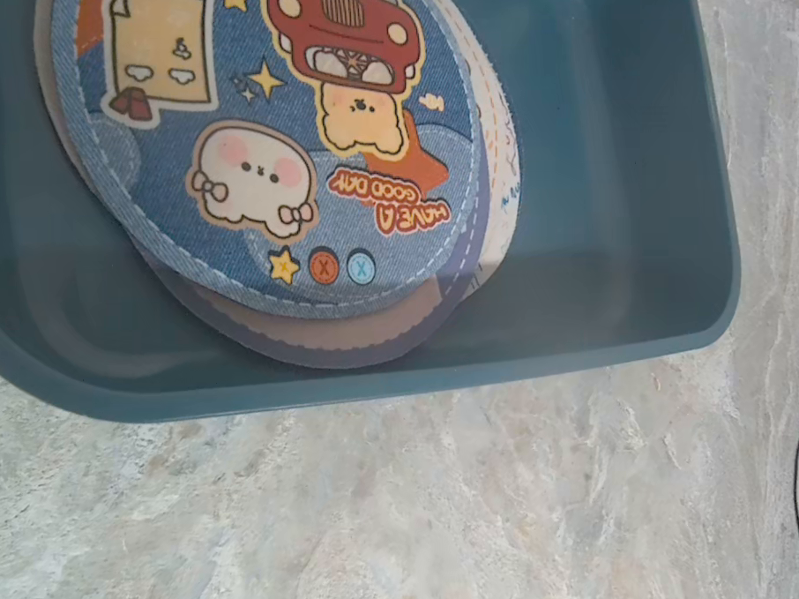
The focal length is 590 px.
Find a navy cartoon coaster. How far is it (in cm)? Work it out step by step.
Position in the image: (263, 106)
Endpoints: (83, 175), (443, 17)
Span in the image = √((443 - 83)² + (175 - 17)²) = 393 px
Physical span ≈ 17.6 cm
Distance = focal length × physical span / span in the image = 590 × 17.6 / 393 = 26.4 cm
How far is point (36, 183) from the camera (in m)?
0.214
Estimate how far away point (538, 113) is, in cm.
34.3
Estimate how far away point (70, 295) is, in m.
0.212
